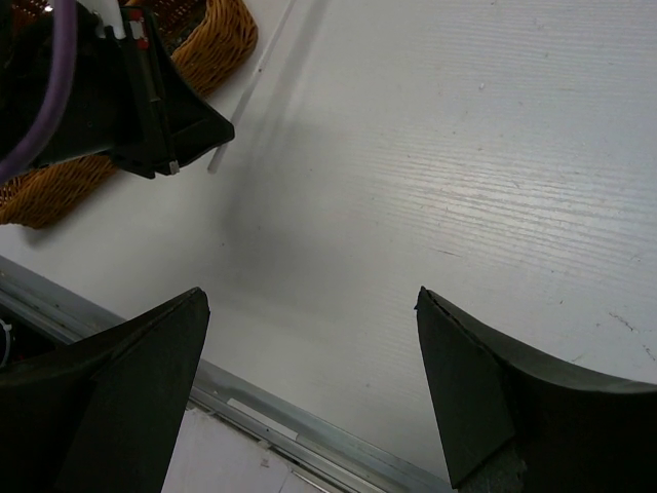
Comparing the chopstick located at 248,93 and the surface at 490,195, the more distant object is the chopstick located at 248,93.
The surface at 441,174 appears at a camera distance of 12.1 inches.
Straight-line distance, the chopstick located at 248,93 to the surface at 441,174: 8.4 inches.
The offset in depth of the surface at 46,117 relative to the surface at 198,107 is -4.5 inches.
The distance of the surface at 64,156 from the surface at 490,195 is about 10.7 inches.
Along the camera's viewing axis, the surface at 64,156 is 8.7 inches out.
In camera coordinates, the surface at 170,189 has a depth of 16.7 inches.
